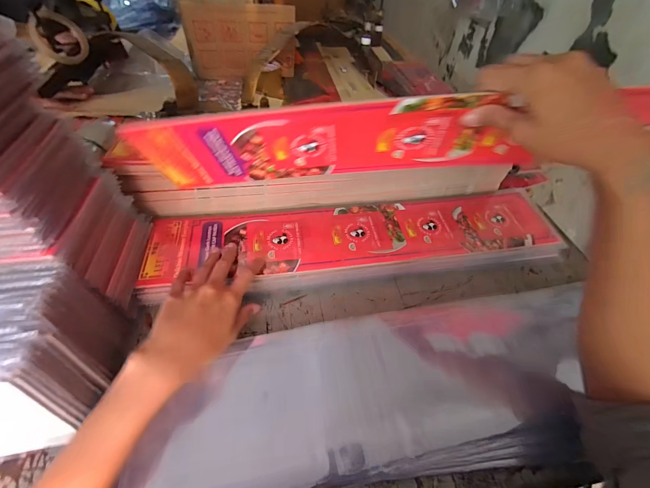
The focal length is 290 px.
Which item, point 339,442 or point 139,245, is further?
point 139,245

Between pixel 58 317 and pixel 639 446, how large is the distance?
44.4cm

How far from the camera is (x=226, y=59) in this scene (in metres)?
0.730

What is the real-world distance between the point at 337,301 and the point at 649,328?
0.886 feet

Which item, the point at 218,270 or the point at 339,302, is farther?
the point at 339,302

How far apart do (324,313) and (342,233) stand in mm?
115

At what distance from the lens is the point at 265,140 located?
290mm

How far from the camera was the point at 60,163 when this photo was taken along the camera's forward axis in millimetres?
267

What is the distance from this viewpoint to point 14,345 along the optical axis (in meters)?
0.197

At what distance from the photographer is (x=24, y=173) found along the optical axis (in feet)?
0.763

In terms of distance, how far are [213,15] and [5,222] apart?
67.1cm

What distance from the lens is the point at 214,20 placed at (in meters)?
0.664

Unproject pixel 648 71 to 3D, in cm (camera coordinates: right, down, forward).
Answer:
(82.3, -43.8, 73.6)

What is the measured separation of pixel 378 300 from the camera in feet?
1.202

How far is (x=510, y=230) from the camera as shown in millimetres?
421

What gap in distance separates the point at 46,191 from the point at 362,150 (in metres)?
0.291

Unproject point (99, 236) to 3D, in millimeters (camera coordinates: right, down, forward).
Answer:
(-233, -8, 300)

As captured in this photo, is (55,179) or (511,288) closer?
(55,179)

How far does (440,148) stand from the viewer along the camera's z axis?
1.015 ft

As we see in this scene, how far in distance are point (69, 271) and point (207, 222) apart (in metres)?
0.175

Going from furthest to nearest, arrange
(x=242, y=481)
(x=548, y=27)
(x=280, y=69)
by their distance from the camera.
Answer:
(x=548, y=27)
(x=280, y=69)
(x=242, y=481)

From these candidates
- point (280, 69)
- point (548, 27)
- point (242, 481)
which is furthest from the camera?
point (548, 27)

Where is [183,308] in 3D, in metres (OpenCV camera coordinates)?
(-0.132, 0.061, 0.272)
